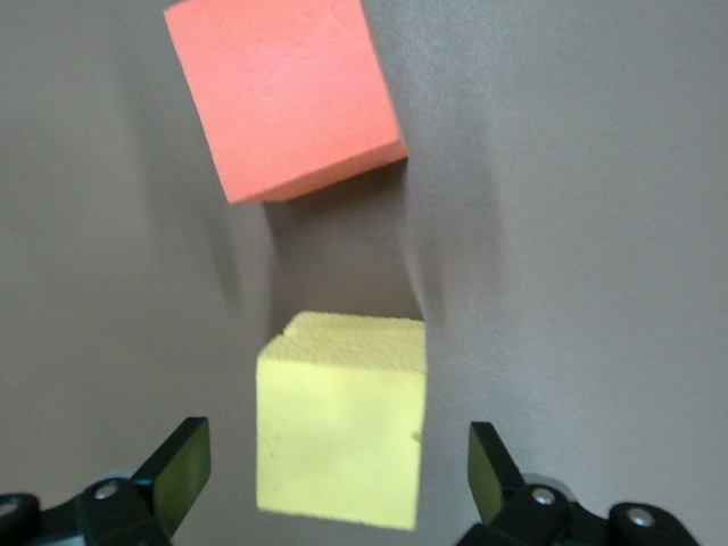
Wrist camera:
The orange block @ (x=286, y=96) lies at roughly 5.2 inches from the camera.
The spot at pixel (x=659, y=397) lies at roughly 7.7 inches from the camera.
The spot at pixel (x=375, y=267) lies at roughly 7.9 inches from the camera.
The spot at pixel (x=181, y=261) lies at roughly 8.3 inches from the camera.
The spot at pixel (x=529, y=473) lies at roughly 8.3 inches from the camera.
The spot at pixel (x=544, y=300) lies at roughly 7.6 inches from the camera.
